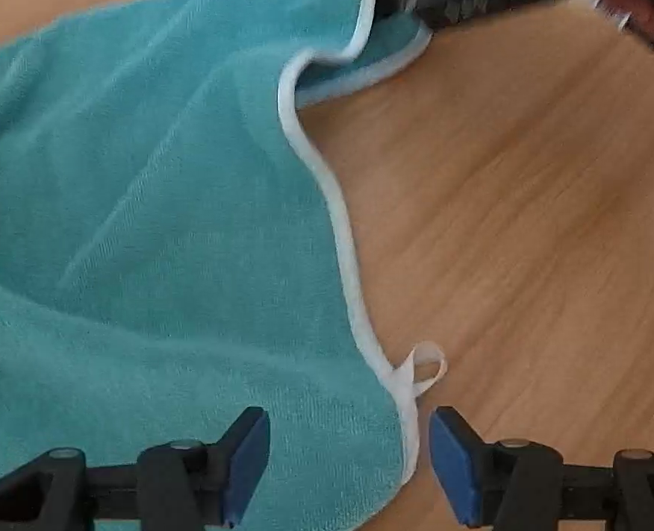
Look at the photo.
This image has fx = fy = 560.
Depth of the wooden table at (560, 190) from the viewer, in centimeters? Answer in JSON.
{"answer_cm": 22.9}
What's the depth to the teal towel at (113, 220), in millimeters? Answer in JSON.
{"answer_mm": 215}
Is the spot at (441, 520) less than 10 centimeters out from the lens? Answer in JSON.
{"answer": false}
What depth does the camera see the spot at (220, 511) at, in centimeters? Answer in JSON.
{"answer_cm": 9.6}
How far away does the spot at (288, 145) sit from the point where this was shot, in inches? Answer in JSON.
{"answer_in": 8.8}
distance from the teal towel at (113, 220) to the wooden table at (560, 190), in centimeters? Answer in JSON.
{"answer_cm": 19.0}
